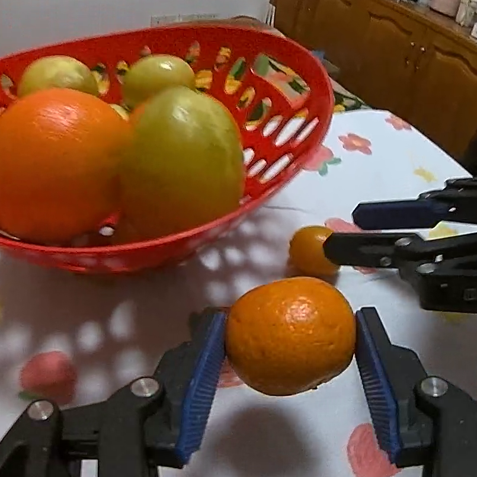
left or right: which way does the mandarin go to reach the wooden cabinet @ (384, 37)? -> right
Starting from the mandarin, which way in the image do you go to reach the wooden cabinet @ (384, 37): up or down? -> up
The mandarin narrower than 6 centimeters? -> yes
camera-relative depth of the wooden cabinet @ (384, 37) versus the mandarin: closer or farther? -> farther
